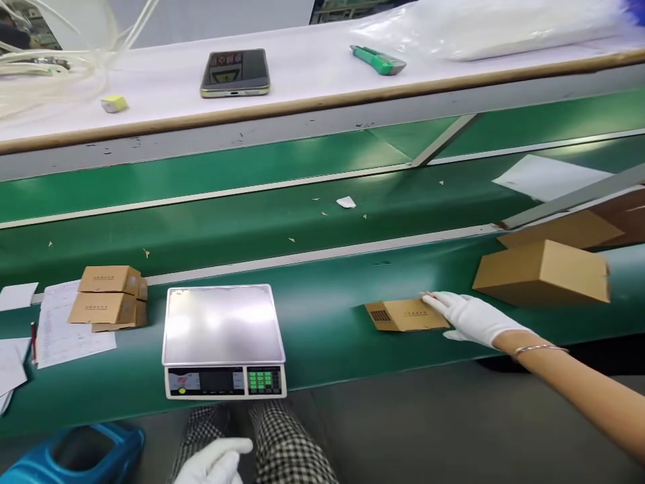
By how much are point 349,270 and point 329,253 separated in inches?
3.84

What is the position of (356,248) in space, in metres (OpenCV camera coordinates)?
(0.100, 0.029, 0.887)

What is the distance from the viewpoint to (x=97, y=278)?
1.098 feet

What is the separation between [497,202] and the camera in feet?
4.154

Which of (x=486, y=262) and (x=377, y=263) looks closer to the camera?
(x=377, y=263)

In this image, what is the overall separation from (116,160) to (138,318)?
0.532 m

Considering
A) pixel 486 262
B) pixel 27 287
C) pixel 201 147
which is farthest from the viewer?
pixel 486 262

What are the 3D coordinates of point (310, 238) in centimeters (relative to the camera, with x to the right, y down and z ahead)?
(-4.1, -1.8, 84.3)

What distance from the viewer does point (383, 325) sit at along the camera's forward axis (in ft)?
2.340

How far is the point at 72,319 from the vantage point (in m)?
0.275

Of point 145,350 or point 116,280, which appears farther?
point 145,350

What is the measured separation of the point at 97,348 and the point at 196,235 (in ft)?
1.737

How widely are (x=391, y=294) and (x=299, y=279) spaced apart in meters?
0.290

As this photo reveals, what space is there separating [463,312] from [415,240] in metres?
0.388

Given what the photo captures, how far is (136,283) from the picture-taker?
0.426 metres

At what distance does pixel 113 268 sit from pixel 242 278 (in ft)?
1.200

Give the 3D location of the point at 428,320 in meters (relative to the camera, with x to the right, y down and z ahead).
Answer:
(0.226, 0.255, 0.710)

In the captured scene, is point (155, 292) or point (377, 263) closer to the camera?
point (155, 292)

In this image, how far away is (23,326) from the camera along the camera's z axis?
296mm

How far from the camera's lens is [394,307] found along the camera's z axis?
26.80 inches

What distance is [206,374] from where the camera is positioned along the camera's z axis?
413mm

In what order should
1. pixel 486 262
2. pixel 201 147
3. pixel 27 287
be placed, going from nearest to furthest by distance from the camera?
pixel 201 147, pixel 27 287, pixel 486 262

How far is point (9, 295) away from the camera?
0.992 feet
